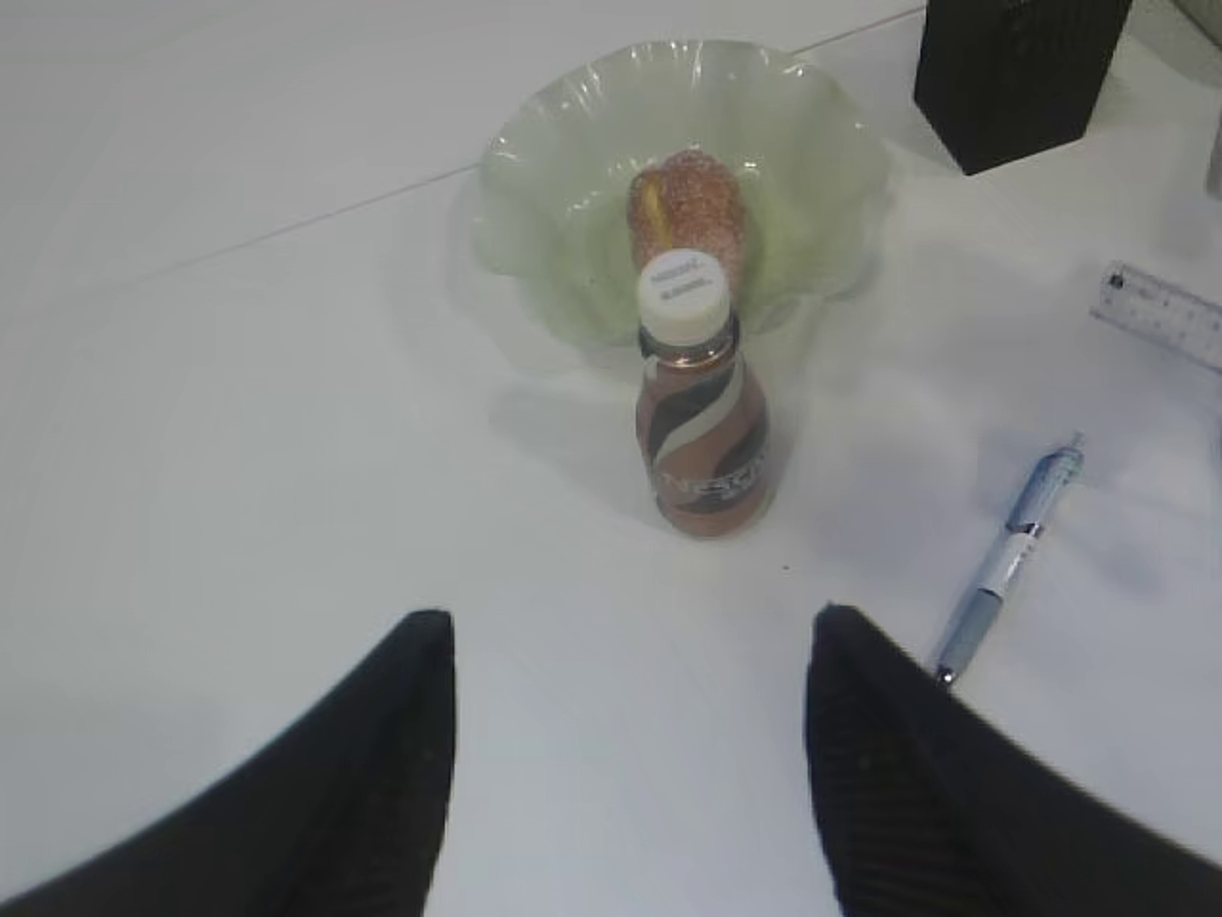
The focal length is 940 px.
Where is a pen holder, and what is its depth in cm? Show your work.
Pixel: (1011, 67)
Endpoints: (915, 87), (1100, 87)
Apparent size = 1100 - 915 = 185 px
Real size ~ 9.7 cm
Depth = focal length * real size / apparent size = 940 * 9.7 / 185 = 49.3 cm
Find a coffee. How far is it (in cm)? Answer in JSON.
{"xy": [703, 411], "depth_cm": 35.7}
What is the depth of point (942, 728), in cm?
8.8
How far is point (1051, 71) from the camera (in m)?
0.478
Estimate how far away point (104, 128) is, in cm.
67.0
